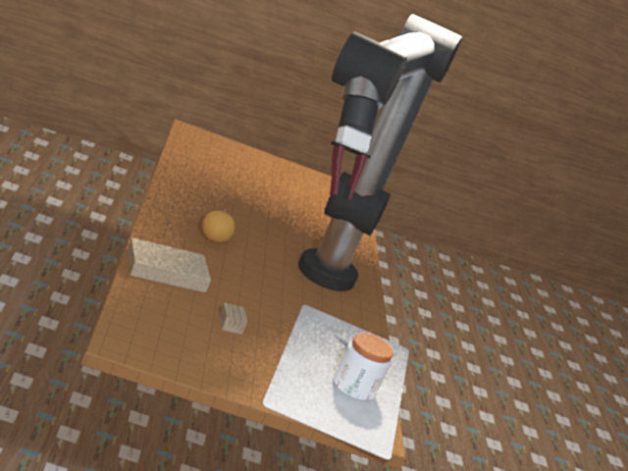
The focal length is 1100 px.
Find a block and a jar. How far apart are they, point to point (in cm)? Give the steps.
Block: pixel (233, 318), depth: about 215.4 cm
Jar: pixel (363, 367), depth: about 208.0 cm
Offset in the image plane: about 26.6 cm
Depth offset = 215.4 - 208.0 = 7.4 cm
Straight-line distance = sqrt(offset in the image plane^2 + depth offset^2) = sqrt(26.6^2 + 7.4^2) = 27.6 cm
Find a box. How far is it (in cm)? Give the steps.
Position in the image: (168, 265)
Edge pixels: (127, 255), (208, 274)
Apparent span = sqrt((208 - 127)^2 + (274 - 255)^2) = 83 px
Real span: about 16.8 cm
Depth = focal length * real span / apparent span = 1100 * 16.8 / 83 = 222.7 cm
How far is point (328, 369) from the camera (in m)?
2.177
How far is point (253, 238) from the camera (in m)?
2.607
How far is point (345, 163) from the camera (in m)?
4.851
